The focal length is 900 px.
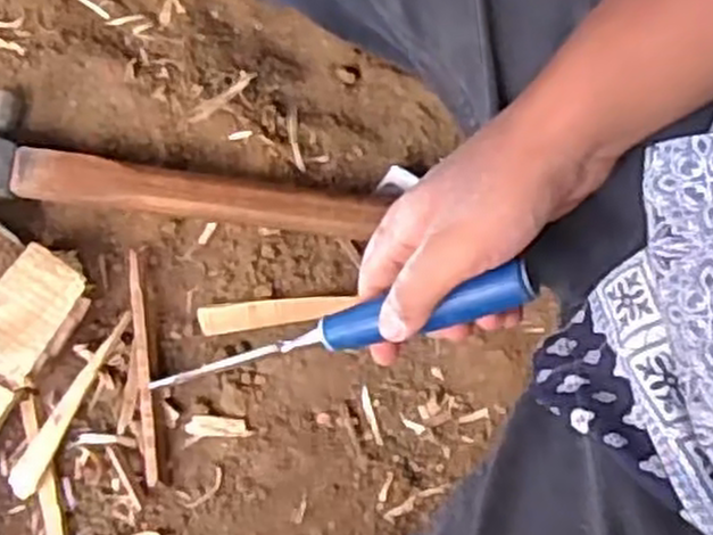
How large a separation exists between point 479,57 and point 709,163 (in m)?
0.140

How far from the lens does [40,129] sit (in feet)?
1.839

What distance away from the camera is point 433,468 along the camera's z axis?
0.527 meters

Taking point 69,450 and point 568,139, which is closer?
point 568,139

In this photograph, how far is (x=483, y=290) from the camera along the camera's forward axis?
42.2 cm

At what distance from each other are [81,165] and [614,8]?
0.316 meters

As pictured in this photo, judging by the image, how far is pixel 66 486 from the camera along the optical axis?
51.5 centimetres

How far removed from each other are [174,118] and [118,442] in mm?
202

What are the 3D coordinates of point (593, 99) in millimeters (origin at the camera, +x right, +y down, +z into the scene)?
(97, -70, 377)

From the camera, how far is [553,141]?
1.240 feet

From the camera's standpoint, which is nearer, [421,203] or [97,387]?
[421,203]

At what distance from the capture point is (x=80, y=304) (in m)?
0.516

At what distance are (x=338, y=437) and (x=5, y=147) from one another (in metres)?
0.266

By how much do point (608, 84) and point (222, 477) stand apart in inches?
11.81

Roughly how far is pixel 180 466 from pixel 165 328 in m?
0.081

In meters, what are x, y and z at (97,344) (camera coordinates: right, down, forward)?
(-0.156, 0.046, 0.528)

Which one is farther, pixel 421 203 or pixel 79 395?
pixel 79 395

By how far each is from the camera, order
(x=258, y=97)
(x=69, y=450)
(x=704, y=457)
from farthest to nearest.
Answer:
(x=258, y=97)
(x=69, y=450)
(x=704, y=457)

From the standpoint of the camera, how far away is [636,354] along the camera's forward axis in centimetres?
38.0

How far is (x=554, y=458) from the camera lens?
0.398m

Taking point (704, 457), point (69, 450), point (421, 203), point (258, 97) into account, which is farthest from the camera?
point (258, 97)

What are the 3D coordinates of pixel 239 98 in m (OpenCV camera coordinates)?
(-0.076, -0.108, 0.565)

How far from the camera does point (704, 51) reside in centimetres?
36.9
